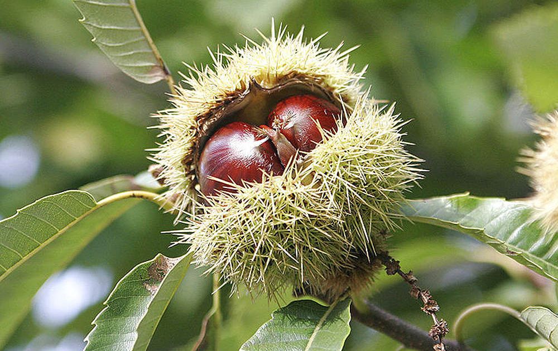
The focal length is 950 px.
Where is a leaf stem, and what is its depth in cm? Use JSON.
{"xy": [140, 196], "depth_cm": 30.0}
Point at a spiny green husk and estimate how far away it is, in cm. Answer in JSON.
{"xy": [297, 201], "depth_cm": 25.7}
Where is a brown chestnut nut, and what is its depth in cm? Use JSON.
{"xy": [236, 157], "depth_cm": 27.1}
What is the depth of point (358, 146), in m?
0.263
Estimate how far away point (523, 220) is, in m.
0.286
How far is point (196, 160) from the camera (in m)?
0.285
